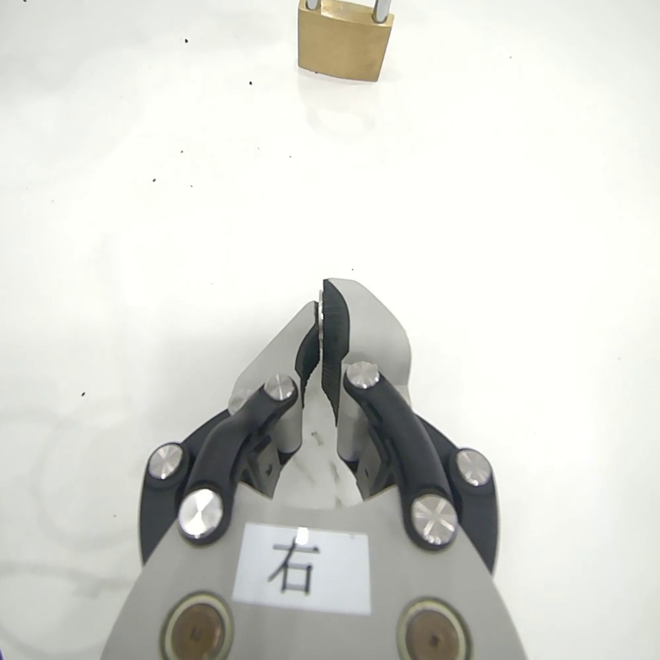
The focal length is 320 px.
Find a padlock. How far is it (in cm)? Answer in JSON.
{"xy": [345, 40], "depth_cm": 14.5}
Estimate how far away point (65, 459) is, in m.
0.129
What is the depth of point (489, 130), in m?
0.158
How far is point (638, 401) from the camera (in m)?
0.139
